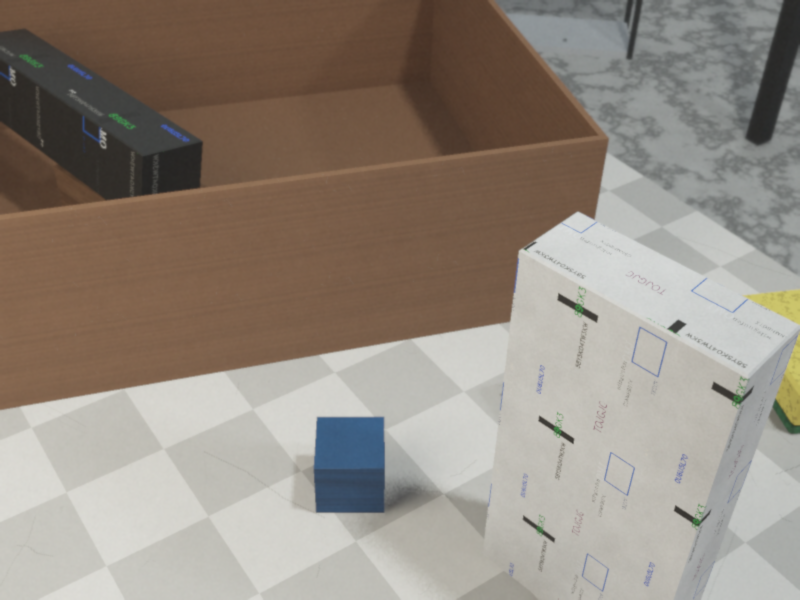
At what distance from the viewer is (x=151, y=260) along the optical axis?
50.5 centimetres

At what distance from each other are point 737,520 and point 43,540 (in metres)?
0.334

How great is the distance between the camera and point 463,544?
479 millimetres

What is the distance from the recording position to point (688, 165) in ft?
7.002

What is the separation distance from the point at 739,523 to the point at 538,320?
196 millimetres

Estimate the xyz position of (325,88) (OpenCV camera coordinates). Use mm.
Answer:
(-59, -169, 806)

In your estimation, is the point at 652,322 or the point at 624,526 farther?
the point at 624,526

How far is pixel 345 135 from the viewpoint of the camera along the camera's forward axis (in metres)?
0.758

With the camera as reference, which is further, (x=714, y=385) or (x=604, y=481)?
(x=604, y=481)

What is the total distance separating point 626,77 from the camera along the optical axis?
243.3 centimetres

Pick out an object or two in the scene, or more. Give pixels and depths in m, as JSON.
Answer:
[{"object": "box", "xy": [92, 123], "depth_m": 0.576}]

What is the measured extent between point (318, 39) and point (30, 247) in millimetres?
362

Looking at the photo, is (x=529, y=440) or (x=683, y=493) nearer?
(x=683, y=493)

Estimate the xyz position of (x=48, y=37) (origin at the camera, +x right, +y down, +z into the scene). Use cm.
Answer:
(-25.1, -18.7, 72.0)

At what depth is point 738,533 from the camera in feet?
1.599

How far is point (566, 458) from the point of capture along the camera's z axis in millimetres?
395

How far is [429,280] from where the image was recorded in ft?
1.852

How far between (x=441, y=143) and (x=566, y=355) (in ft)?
1.344
